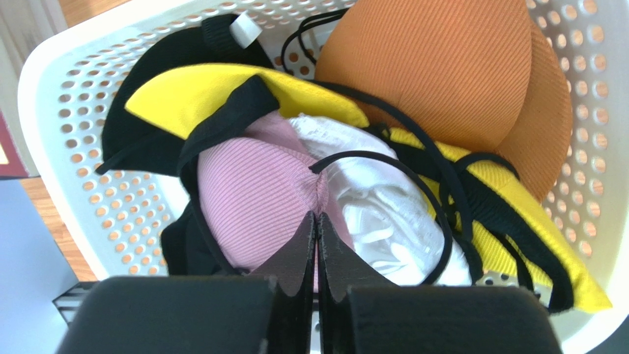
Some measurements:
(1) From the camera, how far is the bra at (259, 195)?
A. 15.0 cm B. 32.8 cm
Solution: A
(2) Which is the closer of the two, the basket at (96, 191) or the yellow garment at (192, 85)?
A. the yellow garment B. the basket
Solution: A
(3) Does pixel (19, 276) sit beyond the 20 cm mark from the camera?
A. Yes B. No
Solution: A
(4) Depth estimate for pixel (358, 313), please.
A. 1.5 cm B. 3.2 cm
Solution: B
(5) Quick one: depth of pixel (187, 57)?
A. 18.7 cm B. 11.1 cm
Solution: A
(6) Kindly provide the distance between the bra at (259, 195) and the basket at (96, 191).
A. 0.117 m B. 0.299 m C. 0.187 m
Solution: C
